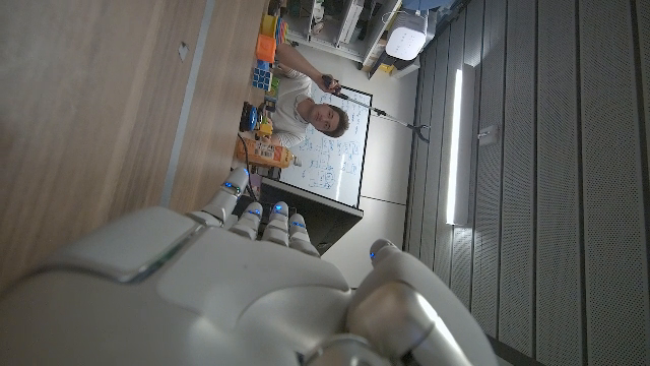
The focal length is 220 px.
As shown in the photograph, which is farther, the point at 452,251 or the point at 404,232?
the point at 404,232

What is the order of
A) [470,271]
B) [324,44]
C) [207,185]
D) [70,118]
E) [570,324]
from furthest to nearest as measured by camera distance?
[324,44], [470,271], [570,324], [207,185], [70,118]

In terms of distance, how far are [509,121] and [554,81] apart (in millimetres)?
278

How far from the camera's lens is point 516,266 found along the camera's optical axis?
4.378ft

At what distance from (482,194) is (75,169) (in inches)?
78.18

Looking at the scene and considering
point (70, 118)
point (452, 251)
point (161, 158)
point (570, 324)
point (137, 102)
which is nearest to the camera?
point (70, 118)

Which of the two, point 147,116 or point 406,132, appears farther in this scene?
point 406,132

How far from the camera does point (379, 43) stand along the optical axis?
2143 mm

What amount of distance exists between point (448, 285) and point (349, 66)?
7.055 feet

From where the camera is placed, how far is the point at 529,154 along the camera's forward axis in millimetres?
1356

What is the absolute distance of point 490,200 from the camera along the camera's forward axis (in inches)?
61.57

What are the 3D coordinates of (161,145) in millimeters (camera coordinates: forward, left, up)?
(211, 149, 37)

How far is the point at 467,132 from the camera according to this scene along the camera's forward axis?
1.777 meters

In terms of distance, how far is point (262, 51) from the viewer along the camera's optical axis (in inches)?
28.20

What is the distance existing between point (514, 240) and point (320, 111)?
4.580ft

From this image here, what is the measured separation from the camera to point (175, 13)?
0.197m

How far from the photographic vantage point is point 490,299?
4.791ft

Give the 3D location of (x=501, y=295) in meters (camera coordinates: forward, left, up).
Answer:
(1.395, -1.119, -0.612)

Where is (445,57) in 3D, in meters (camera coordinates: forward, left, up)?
(2.224, -1.232, 1.196)

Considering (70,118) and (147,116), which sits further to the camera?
(147,116)

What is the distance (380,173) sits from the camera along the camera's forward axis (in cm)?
245.8

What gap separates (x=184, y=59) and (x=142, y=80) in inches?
2.72

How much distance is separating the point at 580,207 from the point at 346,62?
2136 millimetres
